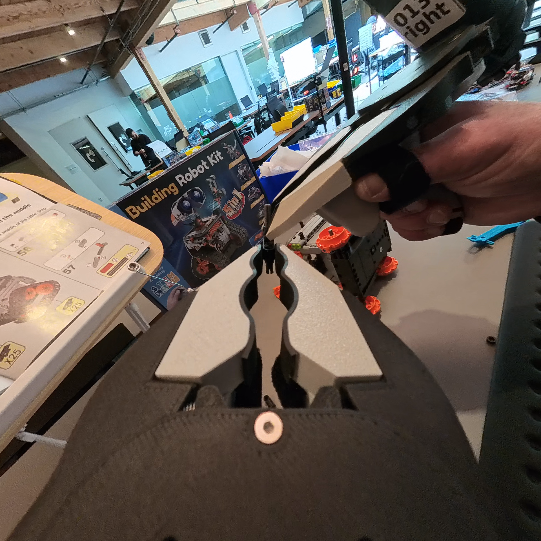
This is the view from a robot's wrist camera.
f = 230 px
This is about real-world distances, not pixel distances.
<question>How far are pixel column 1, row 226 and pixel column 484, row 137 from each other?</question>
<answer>43.9 cm</answer>
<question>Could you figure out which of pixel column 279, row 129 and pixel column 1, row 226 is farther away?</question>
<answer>pixel column 279, row 129</answer>
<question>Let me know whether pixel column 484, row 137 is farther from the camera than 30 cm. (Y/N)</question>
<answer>N</answer>
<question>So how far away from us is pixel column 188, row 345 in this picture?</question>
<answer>7.2 cm</answer>
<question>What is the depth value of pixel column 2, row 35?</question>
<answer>319.0 cm</answer>
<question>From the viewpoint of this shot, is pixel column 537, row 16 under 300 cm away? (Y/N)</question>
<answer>Y</answer>
